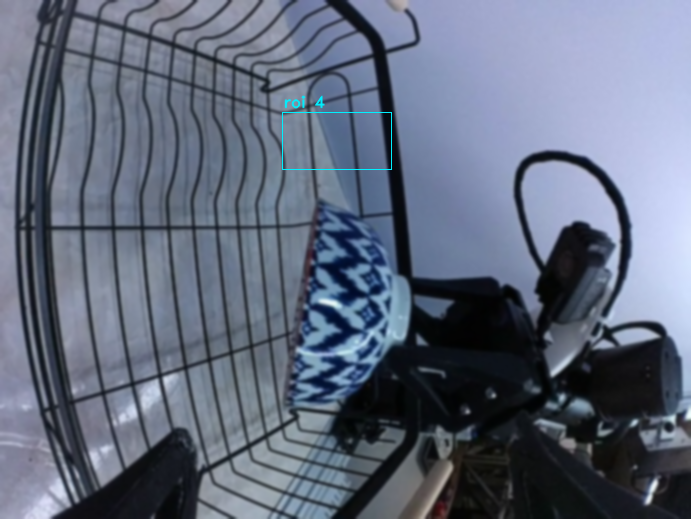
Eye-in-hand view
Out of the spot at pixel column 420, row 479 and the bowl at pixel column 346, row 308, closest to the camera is the bowl at pixel column 346, row 308.
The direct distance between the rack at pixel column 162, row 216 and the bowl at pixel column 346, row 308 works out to 222 millimeters.
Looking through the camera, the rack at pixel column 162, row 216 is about 302 millimeters away.
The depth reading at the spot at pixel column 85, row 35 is 225 millimeters.
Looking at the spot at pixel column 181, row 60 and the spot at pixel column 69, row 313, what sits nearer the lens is the spot at pixel column 69, row 313.
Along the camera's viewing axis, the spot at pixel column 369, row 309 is 165 millimeters out.
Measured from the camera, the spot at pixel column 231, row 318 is 366 millimeters away.
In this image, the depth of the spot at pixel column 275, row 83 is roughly 438 millimeters.
